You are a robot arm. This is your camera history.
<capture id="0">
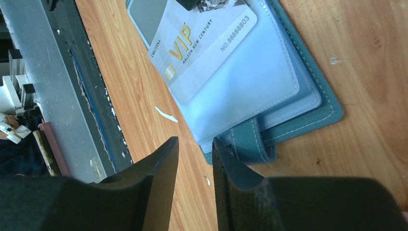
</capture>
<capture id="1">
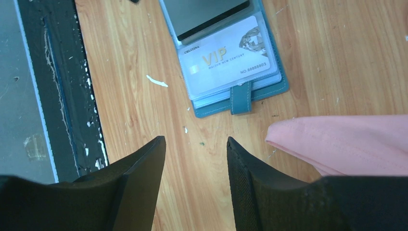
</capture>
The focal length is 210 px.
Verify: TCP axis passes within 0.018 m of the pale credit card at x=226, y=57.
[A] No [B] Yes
A

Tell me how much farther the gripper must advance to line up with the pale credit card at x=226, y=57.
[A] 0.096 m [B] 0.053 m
A

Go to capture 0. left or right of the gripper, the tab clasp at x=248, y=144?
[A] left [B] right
B

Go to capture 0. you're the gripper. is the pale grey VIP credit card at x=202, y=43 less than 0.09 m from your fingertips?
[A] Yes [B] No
A

